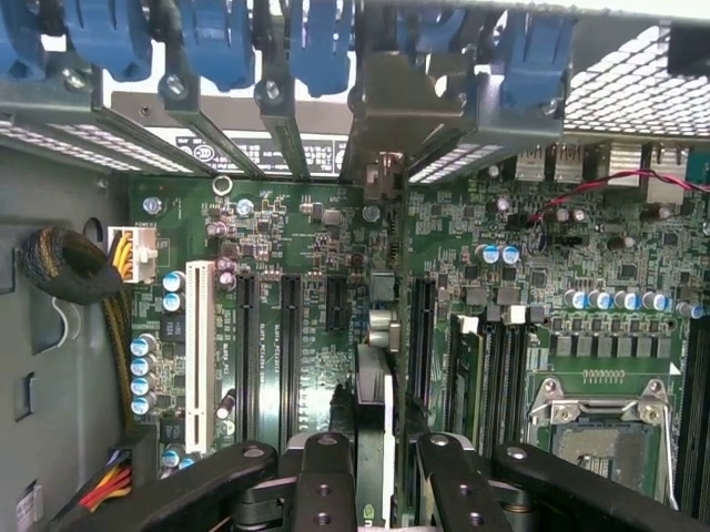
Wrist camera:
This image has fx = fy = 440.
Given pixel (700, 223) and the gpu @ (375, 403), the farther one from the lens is pixel (700, 223).
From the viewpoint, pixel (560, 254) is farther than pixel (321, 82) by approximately 4.9 in.
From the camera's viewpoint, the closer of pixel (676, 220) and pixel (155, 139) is pixel (155, 139).
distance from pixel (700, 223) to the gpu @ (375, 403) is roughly 7.7 in
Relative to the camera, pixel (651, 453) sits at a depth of 8.7 in.
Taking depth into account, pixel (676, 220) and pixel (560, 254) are 2.4 in apart.
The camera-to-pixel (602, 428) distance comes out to 8.6 in.
